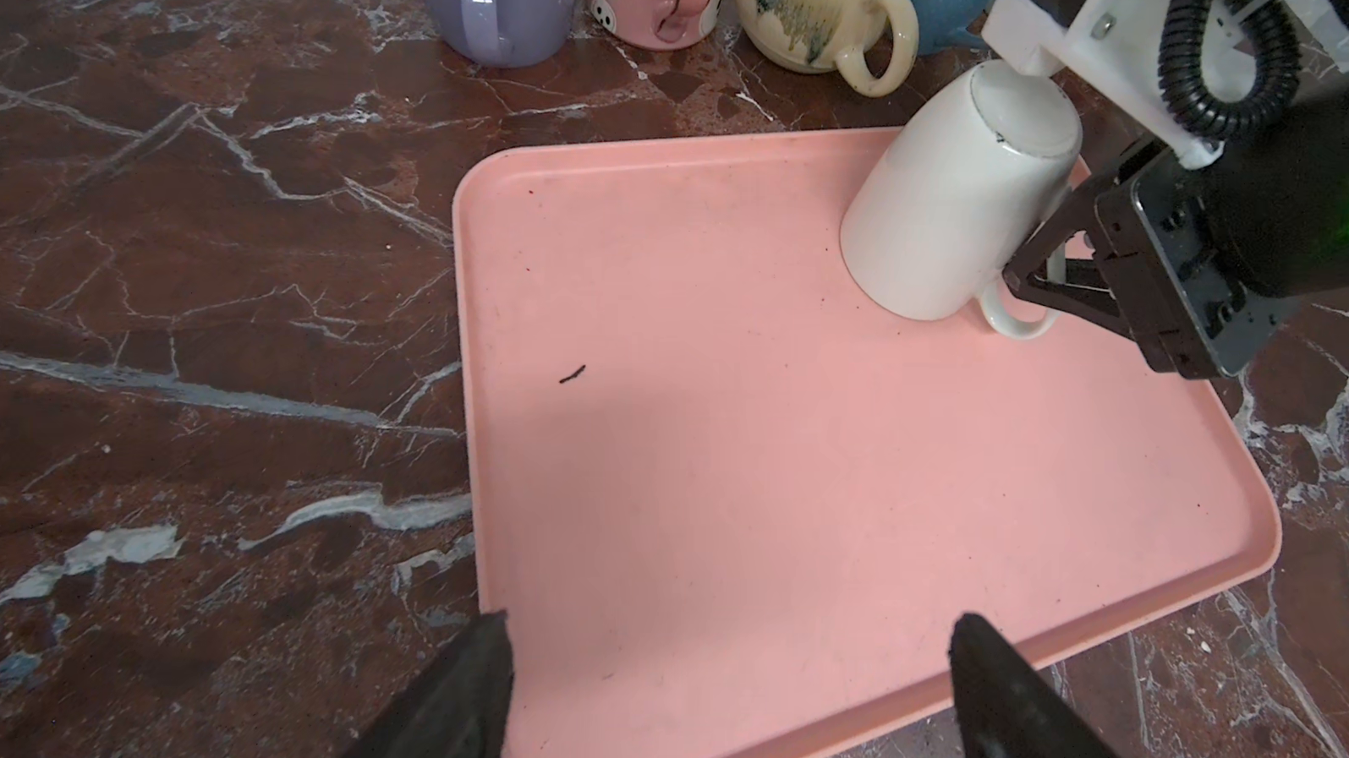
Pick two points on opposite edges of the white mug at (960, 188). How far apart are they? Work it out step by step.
Real size ≈ 11.6 cm
Edge pixels: (935, 320), (985, 61)
Size in the image = sqrt((985 - 935)^2 + (320 - 61)^2) = 264 px
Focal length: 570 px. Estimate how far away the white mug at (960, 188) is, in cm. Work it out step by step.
Depth = focal length * real size / size in the image = 570 * 11.6 / 264 = 25.0 cm
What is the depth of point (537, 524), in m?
0.227
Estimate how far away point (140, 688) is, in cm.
18.5
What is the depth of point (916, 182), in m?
0.254
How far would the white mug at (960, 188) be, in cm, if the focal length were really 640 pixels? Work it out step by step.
Depth = focal length * real size / size in the image = 640 * 11.6 / 264 = 28.1 cm
